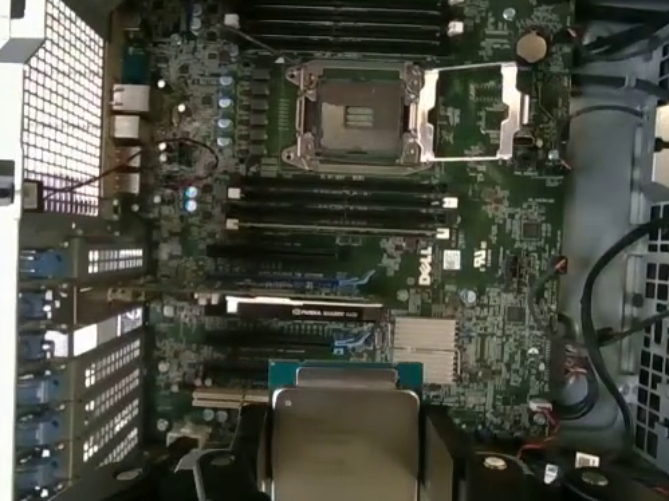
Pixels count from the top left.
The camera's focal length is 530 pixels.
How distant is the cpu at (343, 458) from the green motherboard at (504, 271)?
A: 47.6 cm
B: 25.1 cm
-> B: 25.1 cm
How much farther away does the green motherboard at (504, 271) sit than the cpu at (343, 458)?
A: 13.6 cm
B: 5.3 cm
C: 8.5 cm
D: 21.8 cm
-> D: 21.8 cm
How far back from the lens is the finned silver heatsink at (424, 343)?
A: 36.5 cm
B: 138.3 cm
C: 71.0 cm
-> A: 36.5 cm
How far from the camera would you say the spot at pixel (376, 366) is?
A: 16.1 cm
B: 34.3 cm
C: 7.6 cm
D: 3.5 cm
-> A: 16.1 cm
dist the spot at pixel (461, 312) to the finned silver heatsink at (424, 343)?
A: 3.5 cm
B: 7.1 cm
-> A: 3.5 cm
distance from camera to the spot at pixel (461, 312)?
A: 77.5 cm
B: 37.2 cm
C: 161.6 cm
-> B: 37.2 cm
